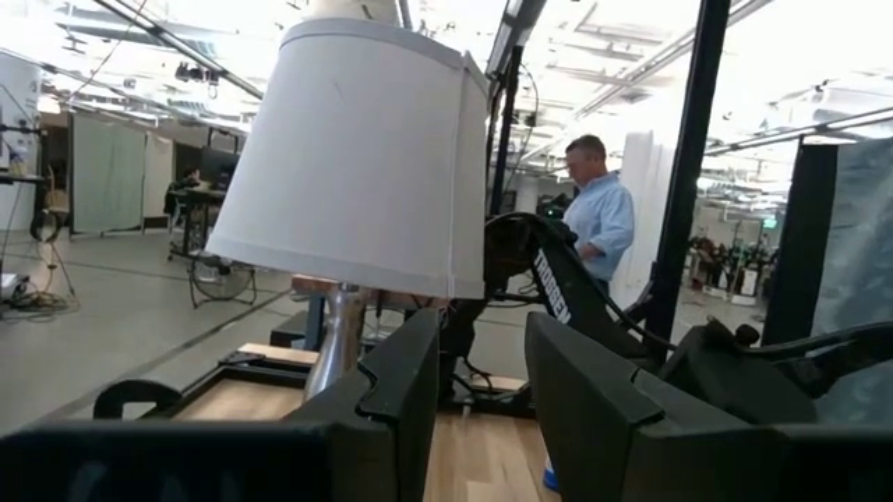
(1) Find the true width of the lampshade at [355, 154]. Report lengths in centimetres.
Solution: About 19.4 centimetres
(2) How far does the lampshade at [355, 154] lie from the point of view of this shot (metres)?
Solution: About 0.333 metres
